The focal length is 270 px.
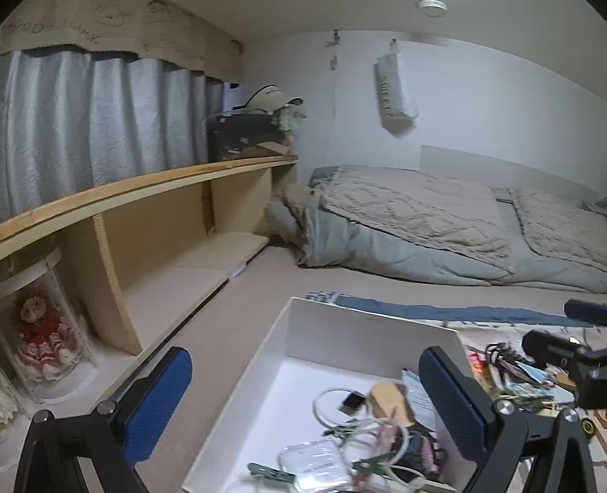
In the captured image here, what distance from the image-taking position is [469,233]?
77.3cm

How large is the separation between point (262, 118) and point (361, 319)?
0.896 m

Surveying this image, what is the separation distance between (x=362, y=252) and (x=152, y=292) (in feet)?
1.925

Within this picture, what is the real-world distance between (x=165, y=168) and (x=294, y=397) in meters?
0.807

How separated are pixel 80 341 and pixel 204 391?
22.7cm

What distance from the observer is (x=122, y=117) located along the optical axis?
585 millimetres

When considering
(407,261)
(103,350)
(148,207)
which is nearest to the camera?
(103,350)

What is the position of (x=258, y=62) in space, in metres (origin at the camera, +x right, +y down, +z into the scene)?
(-0.220, -0.921, 1.116)

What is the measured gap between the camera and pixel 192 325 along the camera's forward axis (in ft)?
1.711

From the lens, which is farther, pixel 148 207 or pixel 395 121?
pixel 395 121

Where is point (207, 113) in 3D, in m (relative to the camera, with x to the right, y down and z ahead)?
(-0.406, -0.580, 1.021)

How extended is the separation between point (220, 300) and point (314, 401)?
359 millimetres

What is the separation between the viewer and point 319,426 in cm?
29.9

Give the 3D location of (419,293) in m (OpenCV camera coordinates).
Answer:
(0.319, 0.124, 0.692)

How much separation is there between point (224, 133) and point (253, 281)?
68.3cm

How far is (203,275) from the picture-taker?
26.68 inches

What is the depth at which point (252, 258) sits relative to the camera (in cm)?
86.6

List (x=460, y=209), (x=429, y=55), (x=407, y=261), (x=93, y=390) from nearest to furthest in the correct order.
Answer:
(x=93, y=390), (x=407, y=261), (x=460, y=209), (x=429, y=55)

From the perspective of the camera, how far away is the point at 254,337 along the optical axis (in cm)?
49.7

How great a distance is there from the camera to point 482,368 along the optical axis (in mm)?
371

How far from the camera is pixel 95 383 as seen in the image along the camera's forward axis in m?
0.299

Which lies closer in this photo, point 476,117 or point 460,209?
point 460,209
